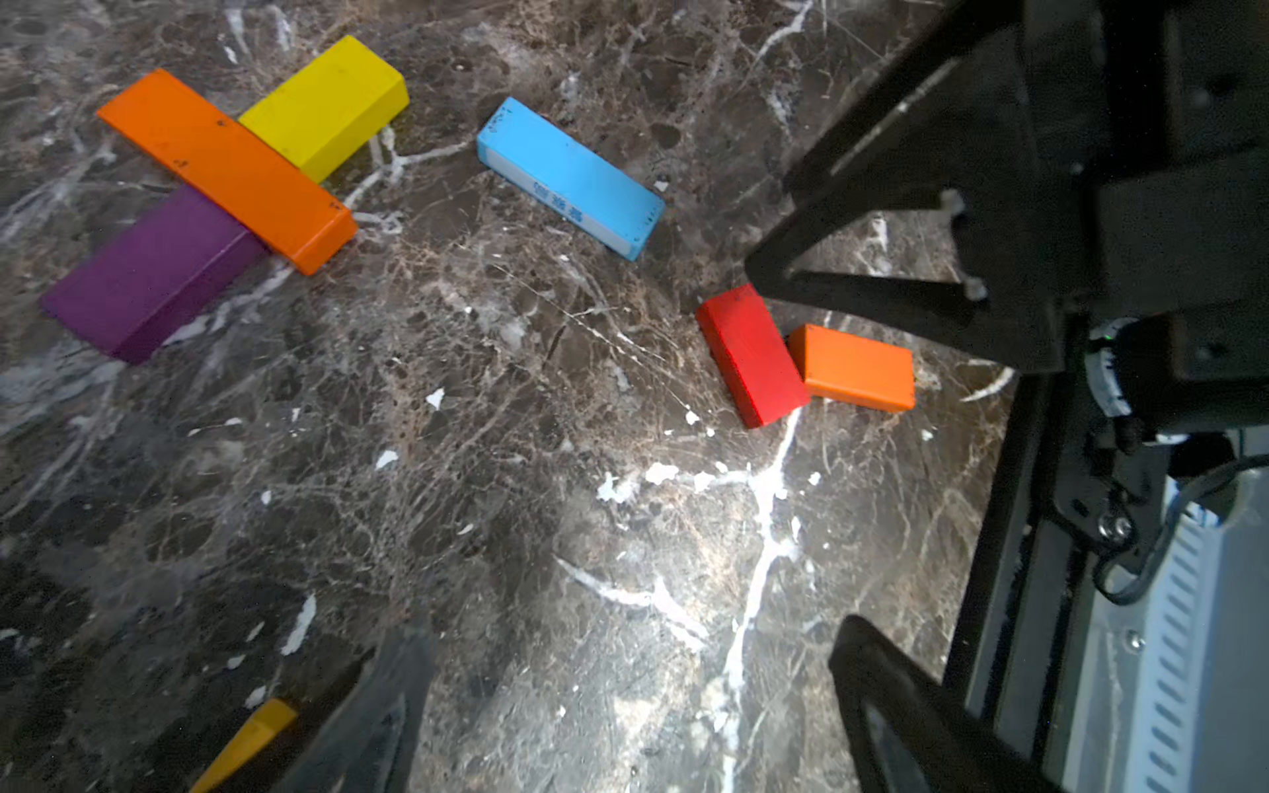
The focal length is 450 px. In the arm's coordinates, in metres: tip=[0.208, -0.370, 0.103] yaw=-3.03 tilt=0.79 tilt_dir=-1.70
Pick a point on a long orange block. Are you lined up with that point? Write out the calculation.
Long orange block: pixel (226, 169)
Spot straight below the gripper: (573, 584)
Error right in the image ≈ -0.139 m
Error up in the image ≈ 0.145 m
Image right, in the arm's axes = (cos(yaw), sin(yaw)) = (cos(-3.03), sin(-3.03)) = (-0.994, -0.111)
Image up, in the arm's axes = (-sin(yaw), cos(yaw)) = (0.111, -0.994)
Move = error right × image right + error up × image up = -0.139 × (-0.994, -0.111) + 0.145 × (0.111, -0.994) = (0.154, -0.129) m
Goal = tip + move = (0.208, -0.370) + (0.154, -0.129) = (0.362, -0.499) m
Length of the move = √(0.154² + (-0.129)²) = 0.201 m
Lined up (within 0.02 m)? 0.201 ≥ 0.02, so no
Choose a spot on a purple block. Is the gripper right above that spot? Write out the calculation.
Purple block: pixel (149, 275)
Spot straight below the gripper: (573, 584)
Error right in the image ≈ -0.155 m
Error up in the image ≈ 0.102 m
Image right, in the arm's axes = (cos(yaw), sin(yaw)) = (cos(-3.03), sin(-3.03)) = (-0.994, -0.111)
Image up, in the arm's axes = (-sin(yaw), cos(yaw)) = (0.111, -0.994)
Move = error right × image right + error up × image up = -0.155 × (-0.994, -0.111) + 0.102 × (0.111, -0.994) = (0.165, -0.084) m
Goal = tip + move = (0.208, -0.370) + (0.165, -0.084) = (0.373, -0.454) m
Length of the move = √(0.165² + (-0.084)²) = 0.185 m
Lined up (within 0.02 m)? 0.185 ≥ 0.02, so no
